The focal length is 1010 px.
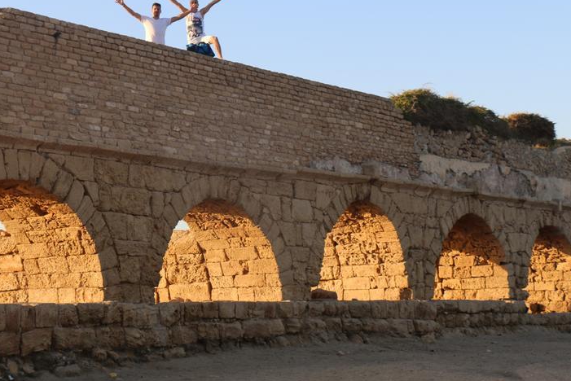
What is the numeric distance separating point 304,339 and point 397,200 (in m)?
5.51

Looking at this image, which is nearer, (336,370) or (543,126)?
(336,370)

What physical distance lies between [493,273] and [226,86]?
657 centimetres

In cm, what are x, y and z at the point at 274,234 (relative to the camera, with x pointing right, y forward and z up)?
(-15, 1382, -59)

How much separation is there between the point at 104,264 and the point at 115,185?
0.96m

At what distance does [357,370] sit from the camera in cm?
876

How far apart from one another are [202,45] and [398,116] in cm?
380

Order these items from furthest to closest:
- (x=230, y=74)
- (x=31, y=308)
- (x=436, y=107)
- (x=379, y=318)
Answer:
1. (x=436, y=107)
2. (x=230, y=74)
3. (x=379, y=318)
4. (x=31, y=308)

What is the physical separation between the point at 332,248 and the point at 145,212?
4.90 metres

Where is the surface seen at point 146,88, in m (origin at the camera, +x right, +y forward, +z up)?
(-1.77, 12.76, 1.30)

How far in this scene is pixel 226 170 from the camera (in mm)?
13313

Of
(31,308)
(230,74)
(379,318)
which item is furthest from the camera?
(230,74)

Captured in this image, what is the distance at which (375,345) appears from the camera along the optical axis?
11.2m

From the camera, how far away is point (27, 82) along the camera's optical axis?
11.6m

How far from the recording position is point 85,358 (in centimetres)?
846

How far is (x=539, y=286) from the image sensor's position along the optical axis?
20.0 meters

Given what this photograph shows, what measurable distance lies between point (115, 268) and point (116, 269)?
3cm

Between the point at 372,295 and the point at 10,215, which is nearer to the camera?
the point at 10,215

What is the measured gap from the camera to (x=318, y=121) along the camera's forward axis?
590 inches

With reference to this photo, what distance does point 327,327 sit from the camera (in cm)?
1102

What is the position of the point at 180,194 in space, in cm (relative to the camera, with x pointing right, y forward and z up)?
(-133, 1272, -5)

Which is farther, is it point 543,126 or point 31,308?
point 543,126

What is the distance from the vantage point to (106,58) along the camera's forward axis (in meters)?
12.5
